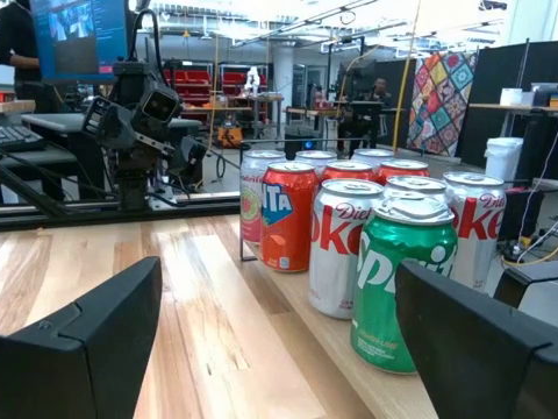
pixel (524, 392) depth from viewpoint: 6.5 centimeters
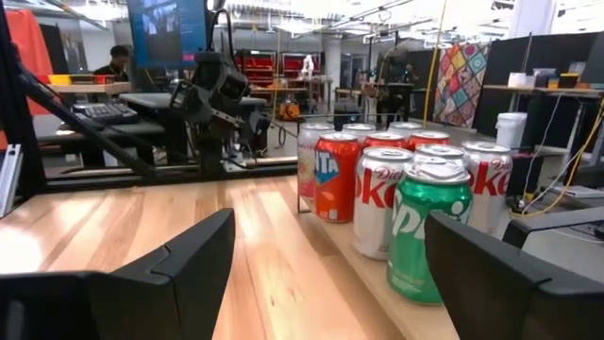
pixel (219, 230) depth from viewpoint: 8.5 centimeters
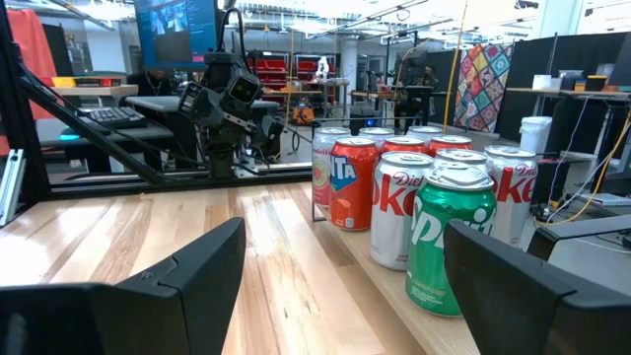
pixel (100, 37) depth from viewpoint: 416.9 centimeters
